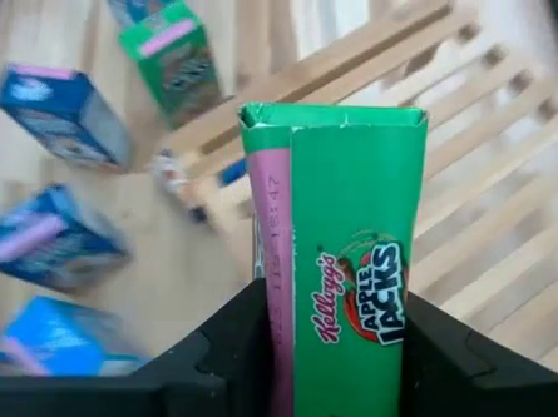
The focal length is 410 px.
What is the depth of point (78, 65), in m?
0.502
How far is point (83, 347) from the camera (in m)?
0.283
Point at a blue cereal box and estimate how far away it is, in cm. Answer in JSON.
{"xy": [49, 98], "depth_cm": 34.3}
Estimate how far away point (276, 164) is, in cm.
6.9
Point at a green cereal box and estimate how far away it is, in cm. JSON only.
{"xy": [164, 43], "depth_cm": 35.9}
